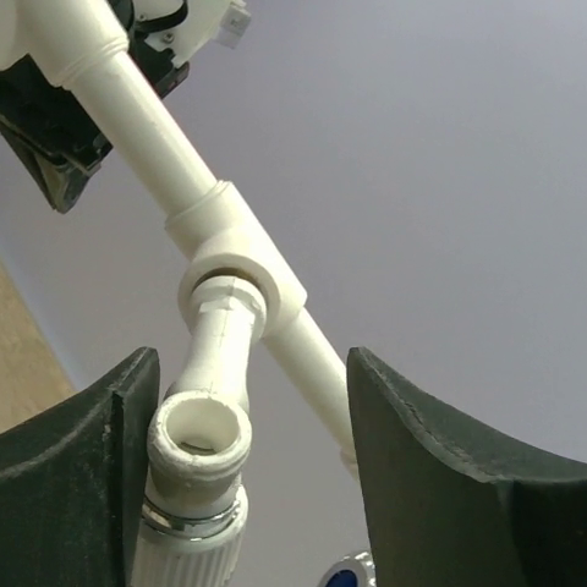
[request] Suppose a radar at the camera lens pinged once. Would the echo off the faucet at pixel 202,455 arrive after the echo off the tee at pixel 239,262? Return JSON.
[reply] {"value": "no"}
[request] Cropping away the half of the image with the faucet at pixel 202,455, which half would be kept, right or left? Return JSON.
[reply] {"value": "right"}
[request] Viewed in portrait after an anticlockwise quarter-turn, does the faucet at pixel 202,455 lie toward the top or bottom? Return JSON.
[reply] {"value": "bottom"}
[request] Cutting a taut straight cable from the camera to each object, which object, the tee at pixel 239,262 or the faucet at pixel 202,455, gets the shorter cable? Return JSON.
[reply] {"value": "the faucet"}
